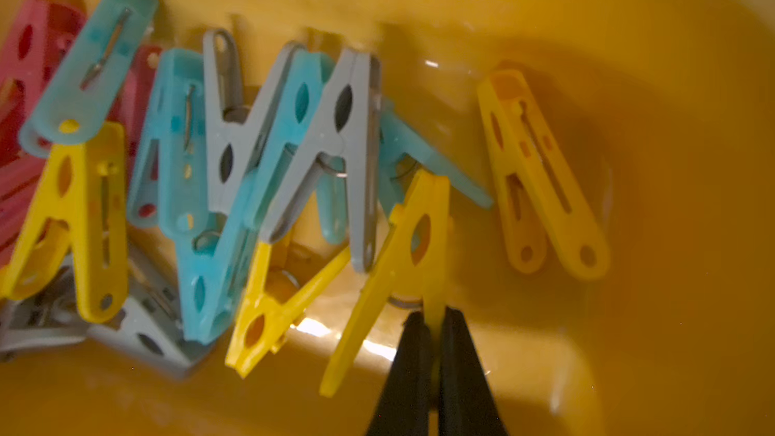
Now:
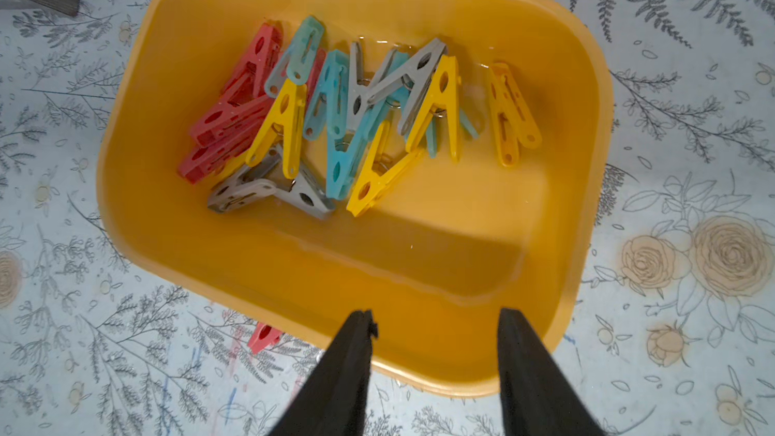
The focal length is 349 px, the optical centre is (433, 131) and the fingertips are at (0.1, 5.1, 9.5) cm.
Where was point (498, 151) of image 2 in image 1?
[508, 240]
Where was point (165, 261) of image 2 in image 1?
out of view
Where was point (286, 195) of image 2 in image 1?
[112, 337]
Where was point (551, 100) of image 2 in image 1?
[613, 145]
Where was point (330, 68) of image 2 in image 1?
[166, 87]
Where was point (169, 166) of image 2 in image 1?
out of view
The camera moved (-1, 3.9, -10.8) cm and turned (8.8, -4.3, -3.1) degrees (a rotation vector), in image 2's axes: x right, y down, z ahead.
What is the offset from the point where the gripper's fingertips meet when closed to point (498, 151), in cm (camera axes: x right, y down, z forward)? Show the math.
In image 1: (508, 240)
Lens distortion: small
With the camera's turn undone = (508, 240) rotated by (-8.8, 4.3, 3.1) degrees = (534, 310)
Disparity in y = 310 - 151 = 159 px
Pixels from centre = 310 - 131 = 179 px
Depth = (focal length * move down - pixels from centre * move ahead) / disparity = (349 * 3.9 - 179 * (-10.8)) / 159 = (1361.1 - (-1933.2)) / 159 = 3294.3 / 159 = 20.7 cm
Right of the camera = (x - centre x) * depth / focal length = (498 - 433) * 20.7 / 349 = 3.9 cm
Down from the camera = (y - centre y) * depth / focal length = (151 - 131) * 20.7 / 349 = 1.2 cm
From the fingertips = (right, down, depth) - fingertips = (3.9, 1.2, 20.7) - (0.1, 5.1, 9.5) = (3.8, -3.9, 11.2) cm
Between the fingers? no
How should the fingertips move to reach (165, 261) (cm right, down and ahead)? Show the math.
In image 1: out of view, so can't triangulate
Depth ~ 17.2 cm
Right of the camera ~ -13.3 cm
Down from the camera ~ 6.0 cm
From the fingertips = (right, down, depth) - fingertips = (-13.3, 6.0, 17.2) - (0.1, 5.1, 9.5) = (-13.4, 0.9, 7.7) cm
Between the fingers? no
